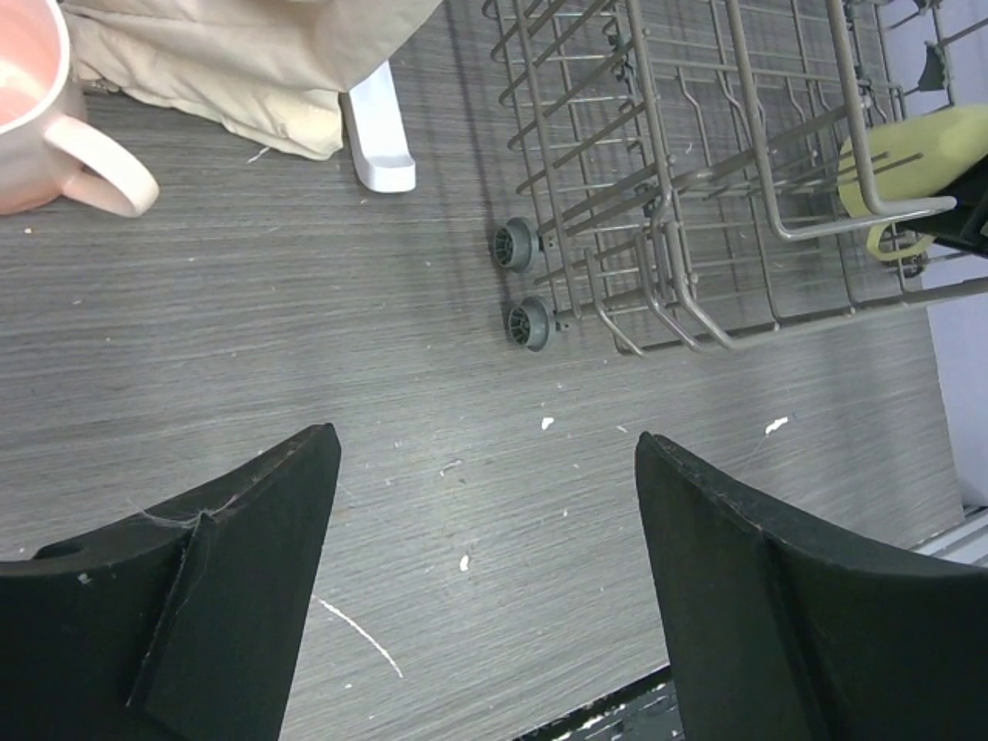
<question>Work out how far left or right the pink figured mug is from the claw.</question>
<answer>The left-right offset of the pink figured mug with respect to the end effector is 0.169 meters to the left.</answer>
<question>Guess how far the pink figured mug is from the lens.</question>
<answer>The pink figured mug lies at roughly 0.229 meters from the camera.</answer>
